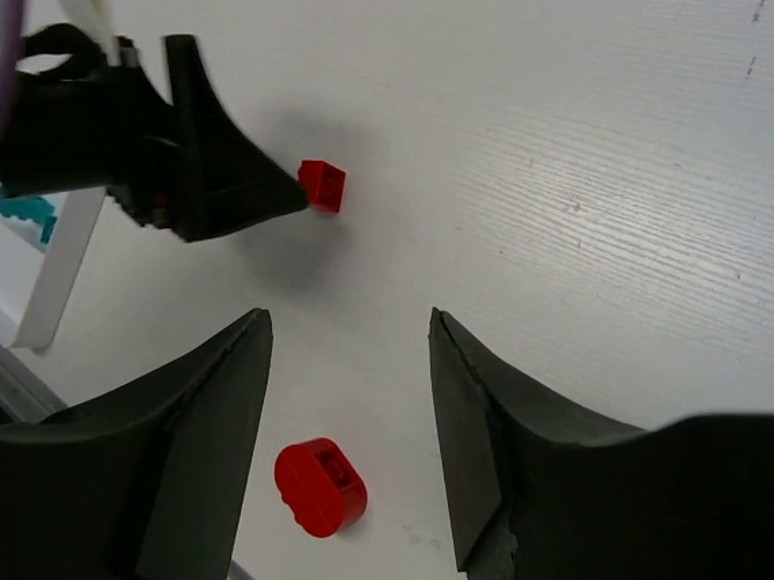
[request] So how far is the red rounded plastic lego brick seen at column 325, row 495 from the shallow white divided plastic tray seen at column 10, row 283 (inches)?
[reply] 19.1
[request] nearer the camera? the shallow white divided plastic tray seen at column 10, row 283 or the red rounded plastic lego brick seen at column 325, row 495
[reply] red rounded plastic lego brick
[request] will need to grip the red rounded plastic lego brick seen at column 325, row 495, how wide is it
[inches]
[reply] 1.9
